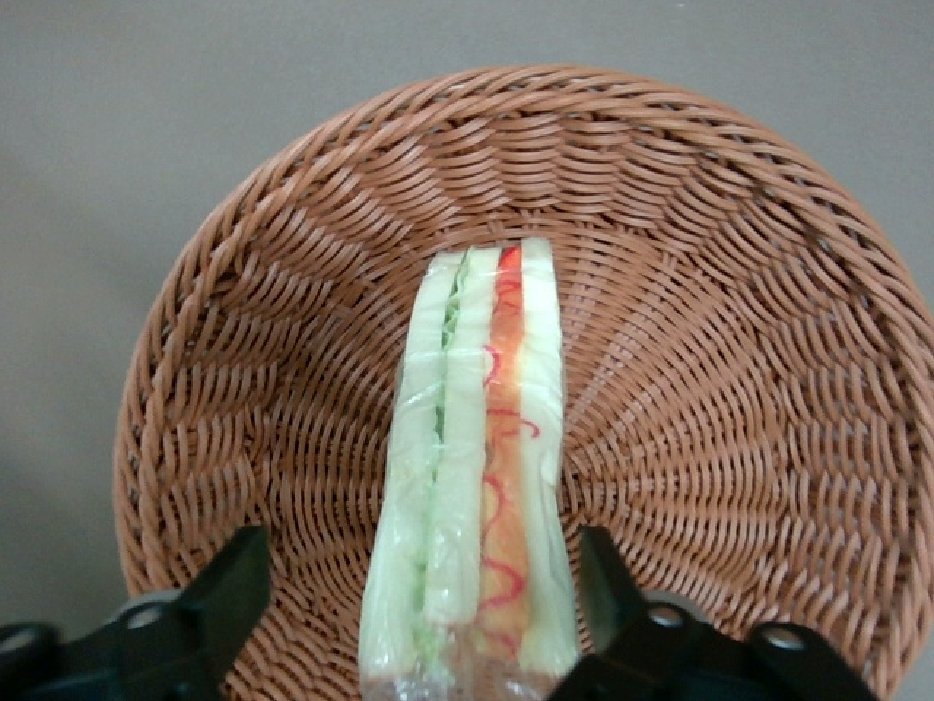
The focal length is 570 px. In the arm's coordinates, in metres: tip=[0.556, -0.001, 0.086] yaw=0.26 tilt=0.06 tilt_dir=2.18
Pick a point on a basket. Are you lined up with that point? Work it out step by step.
Basket: at (730, 364)
Where the gripper would land: (429, 539)
Error right in the image ≈ 0.119 m
Error up in the image ≈ 0.041 m
Image right, in the arm's axes = (cos(yaw), sin(yaw)) = (cos(0.26), sin(0.26)) = (0.966, 0.257)
Image up, in the arm's axes = (-sin(yaw), cos(yaw)) = (-0.257, 0.966)
Move = error right × image right + error up × image up = 0.119 × (0.966, 0.257) + 0.041 × (-0.257, 0.966) = (0.104, 0.070) m
Target = tip + move = (0.556, -0.001) + (0.104, 0.070) = (0.660, 0.069) m
Distance to move = √(0.104² + 0.070²) = 0.125 m
Lined up (within 0.02 m)? 0.125 ≥ 0.02, so no
